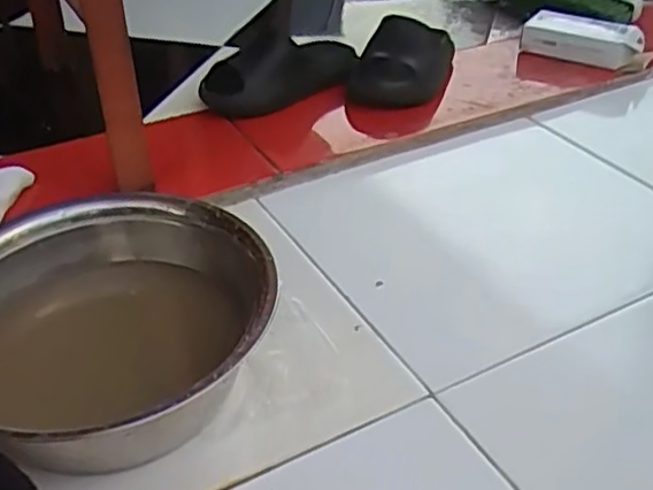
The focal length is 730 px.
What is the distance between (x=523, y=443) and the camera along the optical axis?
98.2cm

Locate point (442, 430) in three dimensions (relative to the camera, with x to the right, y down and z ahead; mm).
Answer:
(88, 141, 557)

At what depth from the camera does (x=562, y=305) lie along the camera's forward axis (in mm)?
1115

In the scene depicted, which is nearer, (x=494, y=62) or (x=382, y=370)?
(x=382, y=370)

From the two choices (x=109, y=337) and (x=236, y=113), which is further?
(x=236, y=113)

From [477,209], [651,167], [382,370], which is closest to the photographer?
[382,370]

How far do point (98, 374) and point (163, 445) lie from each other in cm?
13.7

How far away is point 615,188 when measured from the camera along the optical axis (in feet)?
3.054

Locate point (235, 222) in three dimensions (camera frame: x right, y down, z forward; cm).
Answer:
(-7.8, -1.9, 62.8)

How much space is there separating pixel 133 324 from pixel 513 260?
637 millimetres

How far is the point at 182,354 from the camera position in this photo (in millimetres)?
638

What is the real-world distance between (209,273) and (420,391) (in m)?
0.211

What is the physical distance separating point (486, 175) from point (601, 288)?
0.238 metres

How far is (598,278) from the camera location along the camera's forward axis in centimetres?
104.5

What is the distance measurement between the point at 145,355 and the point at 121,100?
0.267 metres

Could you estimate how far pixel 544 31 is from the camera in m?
1.088

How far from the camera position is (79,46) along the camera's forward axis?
41.33 inches

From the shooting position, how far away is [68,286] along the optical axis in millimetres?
632

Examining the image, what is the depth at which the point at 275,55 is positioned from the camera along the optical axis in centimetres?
96.0

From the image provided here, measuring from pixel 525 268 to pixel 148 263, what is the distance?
0.642 meters

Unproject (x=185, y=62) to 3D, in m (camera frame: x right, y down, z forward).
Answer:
(-0.251, -0.325, 1.306)

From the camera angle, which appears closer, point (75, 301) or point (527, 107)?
point (75, 301)

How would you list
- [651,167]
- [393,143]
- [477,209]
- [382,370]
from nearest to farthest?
[382,370]
[393,143]
[477,209]
[651,167]
